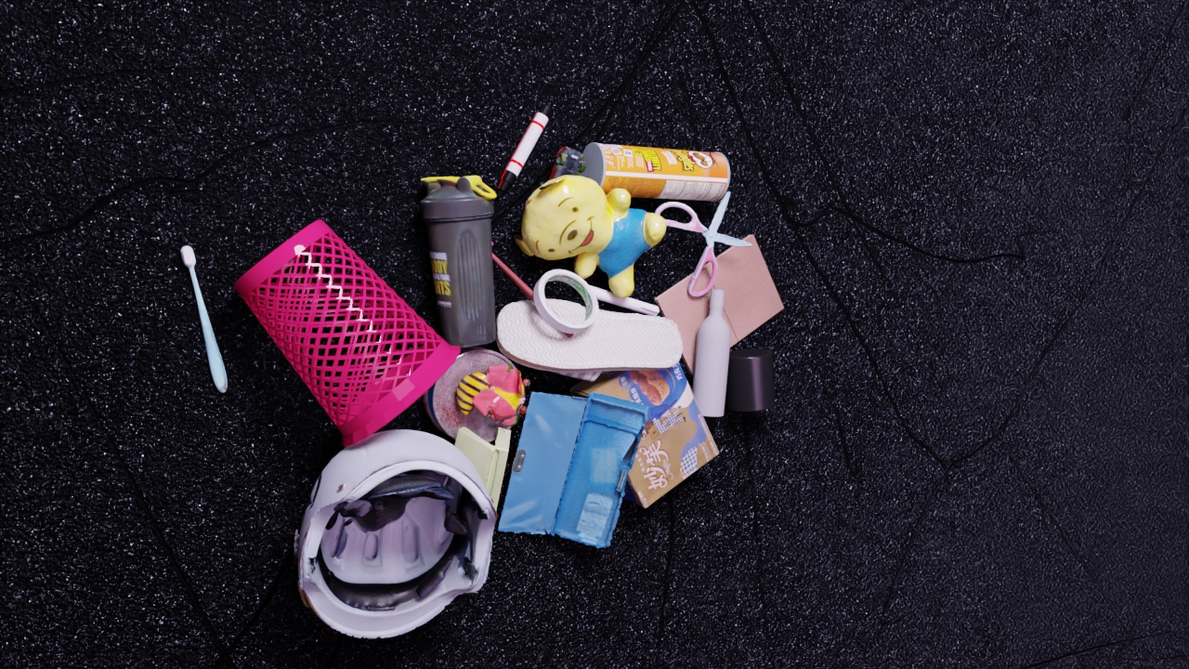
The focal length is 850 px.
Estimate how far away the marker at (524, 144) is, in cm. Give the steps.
Edge pixels: (548, 104), (500, 193)
Real size across the view ≈ 14.0 cm
Apparent size = √((548 - 500)² + (193 - 104)²) = 101 px
Distance = focal length × real size / apparent size = 850 × 14.0 / 101 = 117.8 cm
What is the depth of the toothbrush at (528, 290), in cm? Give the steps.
Edge pixels: (491, 254), (571, 335)
Real size across the view ≈ 15.7 cm
Apparent size = √((571 - 491)² + (335 - 254)²) = 114 px
Distance = focal length × real size / apparent size = 850 × 15.7 / 114 = 117.1 cm
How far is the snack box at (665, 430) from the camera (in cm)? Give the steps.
Edge pixels: (583, 381), (650, 506)
Real size across the view ≈ 21.3 cm
Apparent size = √((650 - 583)² + (506 - 381)²) = 142 px
Distance = focal length × real size / apparent size = 850 × 21.3 / 142 = 127.5 cm
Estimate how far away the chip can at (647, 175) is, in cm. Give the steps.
Edge pixels: (585, 167), (729, 179)
Real size across the view ≈ 21.4 cm
Apparent size = √((729 - 585)² + (179 - 167)²) = 144 px
Distance = focal length × real size / apparent size = 850 × 21.4 / 144 = 126.3 cm
